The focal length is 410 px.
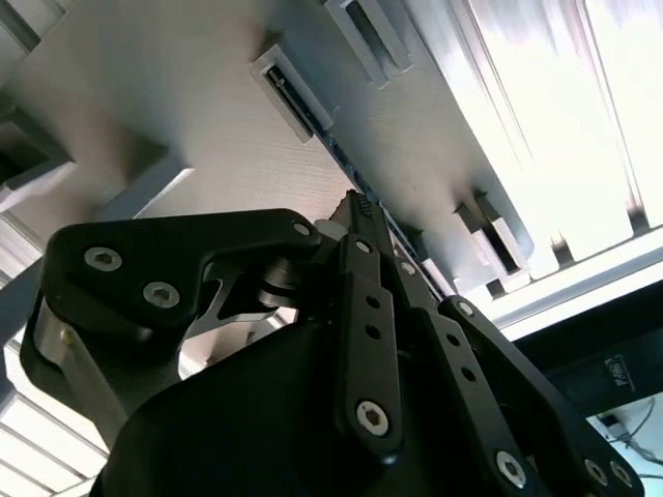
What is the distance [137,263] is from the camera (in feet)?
0.262

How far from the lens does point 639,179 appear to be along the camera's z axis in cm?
19.6

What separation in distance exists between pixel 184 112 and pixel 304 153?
5.5 cm

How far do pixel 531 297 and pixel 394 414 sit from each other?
0.648ft

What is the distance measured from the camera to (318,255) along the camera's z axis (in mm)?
119

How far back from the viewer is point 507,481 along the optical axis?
0.063 meters

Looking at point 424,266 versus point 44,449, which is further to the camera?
point 44,449

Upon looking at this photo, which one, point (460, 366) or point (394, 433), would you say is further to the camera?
point (460, 366)

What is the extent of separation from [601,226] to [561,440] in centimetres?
16.5

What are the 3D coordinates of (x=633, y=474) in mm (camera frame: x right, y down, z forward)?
(62, 47, 84)

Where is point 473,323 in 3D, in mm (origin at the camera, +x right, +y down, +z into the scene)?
(40, 22, 115)

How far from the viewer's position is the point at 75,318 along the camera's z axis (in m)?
0.073

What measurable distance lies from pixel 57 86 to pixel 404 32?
0.492 feet

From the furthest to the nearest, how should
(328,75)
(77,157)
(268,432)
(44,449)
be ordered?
(44,449), (77,157), (328,75), (268,432)

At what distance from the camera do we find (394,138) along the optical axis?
0.185 meters

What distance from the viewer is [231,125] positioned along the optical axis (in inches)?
7.22

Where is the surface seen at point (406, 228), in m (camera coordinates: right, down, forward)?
(0.039, -0.009, 0.207)

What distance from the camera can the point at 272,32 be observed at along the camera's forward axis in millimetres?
164

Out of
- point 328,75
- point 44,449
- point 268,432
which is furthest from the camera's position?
point 44,449

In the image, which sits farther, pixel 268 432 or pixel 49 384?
pixel 49 384

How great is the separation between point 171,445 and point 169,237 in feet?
0.156

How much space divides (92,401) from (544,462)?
0.090 meters

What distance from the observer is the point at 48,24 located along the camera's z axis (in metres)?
0.170
